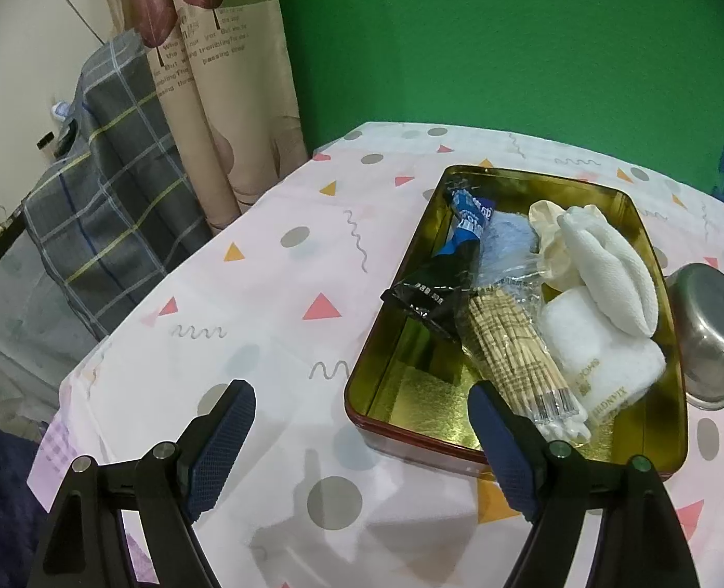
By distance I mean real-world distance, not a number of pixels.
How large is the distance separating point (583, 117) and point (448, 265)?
1.246 feet

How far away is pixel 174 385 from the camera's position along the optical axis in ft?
0.701

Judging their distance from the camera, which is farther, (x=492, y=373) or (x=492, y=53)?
(x=492, y=53)

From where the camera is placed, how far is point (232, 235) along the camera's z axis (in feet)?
1.129

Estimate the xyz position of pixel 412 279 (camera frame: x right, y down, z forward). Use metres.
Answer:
(0.027, -0.008, 0.171)

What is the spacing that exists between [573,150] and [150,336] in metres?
0.560

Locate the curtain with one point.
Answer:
(218, 50)

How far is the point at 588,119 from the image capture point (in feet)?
1.037

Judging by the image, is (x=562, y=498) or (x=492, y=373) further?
(x=492, y=373)

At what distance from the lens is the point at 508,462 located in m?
0.076

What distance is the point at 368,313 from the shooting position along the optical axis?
0.229 meters

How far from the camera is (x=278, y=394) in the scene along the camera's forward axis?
0.197 meters

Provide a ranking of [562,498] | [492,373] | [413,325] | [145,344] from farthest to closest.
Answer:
[145,344] > [413,325] > [492,373] > [562,498]

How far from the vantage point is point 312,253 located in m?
0.290

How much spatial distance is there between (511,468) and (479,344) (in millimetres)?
96

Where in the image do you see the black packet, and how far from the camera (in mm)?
[428,299], 164 mm

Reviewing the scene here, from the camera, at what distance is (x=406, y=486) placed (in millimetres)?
146

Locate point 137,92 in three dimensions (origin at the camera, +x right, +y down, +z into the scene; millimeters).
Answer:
(-478, -434, 455)

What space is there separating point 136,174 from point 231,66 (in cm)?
36.7

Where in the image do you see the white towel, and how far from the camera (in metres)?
(596, 361), 0.133 metres

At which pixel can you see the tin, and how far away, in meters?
(433, 406), 0.174 meters
